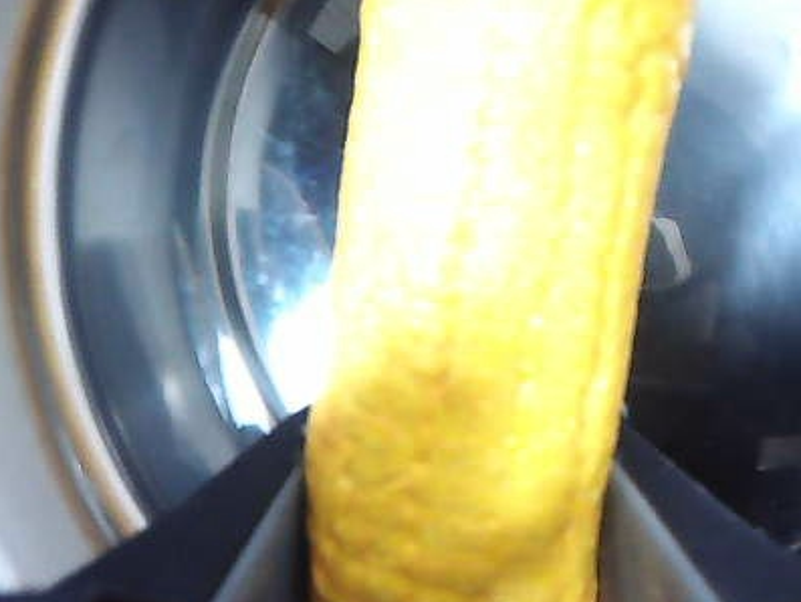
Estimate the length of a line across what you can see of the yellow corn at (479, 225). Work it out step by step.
Actual size: about 3.5 cm
Opposite edges: (339, 208), (645, 247)
Size in pixels = sqrt((645 - 339)^2 + (247 - 208)^2) = 308 px
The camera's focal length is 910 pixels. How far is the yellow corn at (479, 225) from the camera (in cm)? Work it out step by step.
Depth = focal length * actual size / size in pixels = 910 * 3.5 / 308 = 10.3 cm
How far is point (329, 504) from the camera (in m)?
0.106
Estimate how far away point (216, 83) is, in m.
0.172
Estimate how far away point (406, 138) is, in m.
0.099
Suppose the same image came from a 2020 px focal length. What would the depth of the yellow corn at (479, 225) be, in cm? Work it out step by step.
Depth = focal length * actual size / size in pixels = 2020 * 3.5 / 308 = 23.0 cm
